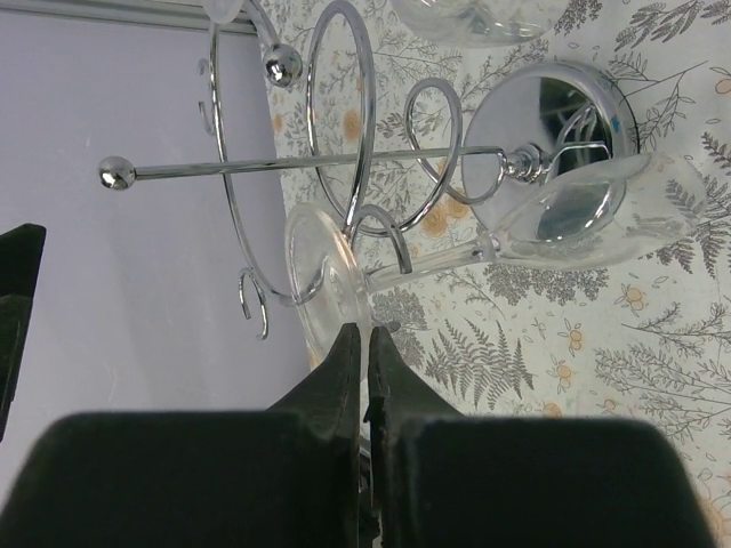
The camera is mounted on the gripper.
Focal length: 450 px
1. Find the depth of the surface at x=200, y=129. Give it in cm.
about 76.2 cm
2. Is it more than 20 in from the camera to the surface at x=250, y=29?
yes
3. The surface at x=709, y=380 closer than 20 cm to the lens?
no
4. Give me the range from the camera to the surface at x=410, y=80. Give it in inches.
about 18.3 in
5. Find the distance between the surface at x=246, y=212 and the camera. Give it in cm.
about 81.6 cm
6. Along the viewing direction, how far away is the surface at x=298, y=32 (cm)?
about 63.0 cm
